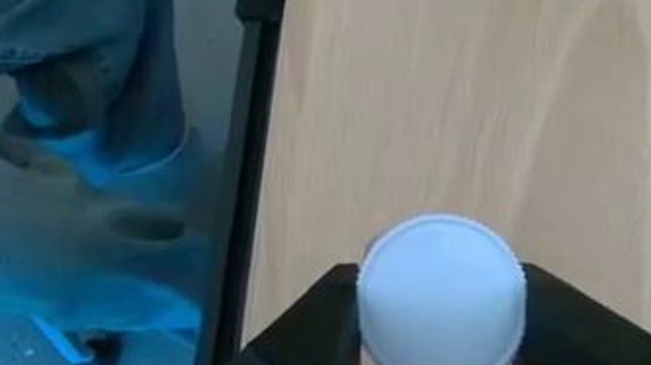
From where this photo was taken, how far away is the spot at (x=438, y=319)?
Approximately 0.092 m
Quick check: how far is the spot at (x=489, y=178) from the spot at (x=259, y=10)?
Approximately 0.097 m
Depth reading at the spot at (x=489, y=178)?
Approximately 0.168 m
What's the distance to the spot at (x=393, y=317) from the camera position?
Approximately 0.093 m
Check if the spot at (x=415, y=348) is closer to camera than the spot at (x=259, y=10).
Yes
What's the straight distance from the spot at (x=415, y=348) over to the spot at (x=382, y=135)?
Approximately 0.092 m
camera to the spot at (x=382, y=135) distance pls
Approximately 0.176 m
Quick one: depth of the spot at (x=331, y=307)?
Approximately 0.086 m
